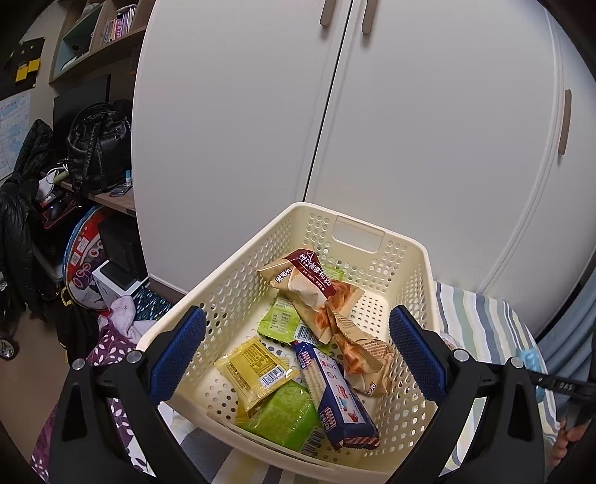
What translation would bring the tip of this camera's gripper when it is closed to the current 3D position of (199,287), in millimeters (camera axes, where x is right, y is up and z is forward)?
(-68, 4, 22)

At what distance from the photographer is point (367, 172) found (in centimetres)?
33.2

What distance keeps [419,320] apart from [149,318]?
2.325 feet

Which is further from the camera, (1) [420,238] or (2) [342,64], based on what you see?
(1) [420,238]

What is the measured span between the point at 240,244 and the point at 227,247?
0.034m

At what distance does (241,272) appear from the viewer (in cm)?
20.0

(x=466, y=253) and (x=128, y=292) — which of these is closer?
(x=466, y=253)

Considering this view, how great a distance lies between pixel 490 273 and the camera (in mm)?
348

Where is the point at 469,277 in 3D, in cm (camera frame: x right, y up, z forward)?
(35.7, -6.7, 36.7)

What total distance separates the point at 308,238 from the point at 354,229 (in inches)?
2.62

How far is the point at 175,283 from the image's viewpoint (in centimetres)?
60.2

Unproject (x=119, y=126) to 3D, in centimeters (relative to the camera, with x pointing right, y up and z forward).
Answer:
(-61.7, 41.7, 54.4)

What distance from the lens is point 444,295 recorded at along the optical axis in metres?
0.363

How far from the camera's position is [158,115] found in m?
0.352

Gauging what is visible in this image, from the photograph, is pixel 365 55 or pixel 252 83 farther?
pixel 252 83

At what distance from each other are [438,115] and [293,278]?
0.314 metres

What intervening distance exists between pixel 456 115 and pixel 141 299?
0.915m

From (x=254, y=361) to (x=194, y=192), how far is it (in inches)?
14.31

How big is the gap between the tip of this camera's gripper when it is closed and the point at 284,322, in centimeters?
11.0

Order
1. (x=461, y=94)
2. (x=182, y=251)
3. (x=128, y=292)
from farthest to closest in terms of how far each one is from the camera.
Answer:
(x=128, y=292), (x=182, y=251), (x=461, y=94)

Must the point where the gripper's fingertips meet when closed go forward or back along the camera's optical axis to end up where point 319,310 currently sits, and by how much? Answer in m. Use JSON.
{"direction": "forward", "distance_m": 0.071}

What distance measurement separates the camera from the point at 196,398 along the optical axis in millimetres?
159

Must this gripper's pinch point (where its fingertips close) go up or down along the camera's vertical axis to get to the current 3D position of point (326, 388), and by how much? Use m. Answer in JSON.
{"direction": "down", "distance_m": 0.073}

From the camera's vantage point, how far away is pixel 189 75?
0.300 m

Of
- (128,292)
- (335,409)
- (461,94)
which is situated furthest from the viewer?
(128,292)

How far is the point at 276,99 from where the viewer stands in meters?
0.303

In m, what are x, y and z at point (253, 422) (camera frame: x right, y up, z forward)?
(-0.031, -0.133, 0.132)
